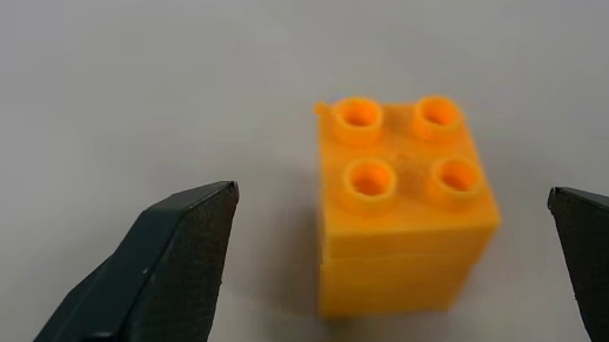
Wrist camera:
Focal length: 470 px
Give me the width of the cube at (x=401, y=199), please. (Unit: centimetres) Answer in a sentence. -> The cube at (x=401, y=199) has a width of 3.5cm.
How long is the cube at (x=401, y=199) from one end to the other (centimetres)? Answer in a sentence. -> Taking its longest dimension, the cube at (x=401, y=199) measures about 4.9cm.
From where this photo was taken, how far away is the cube at (x=401, y=199) (centimetres)? Answer in a sentence. -> In this image, the depth of the cube at (x=401, y=199) is roughly 9.2cm.
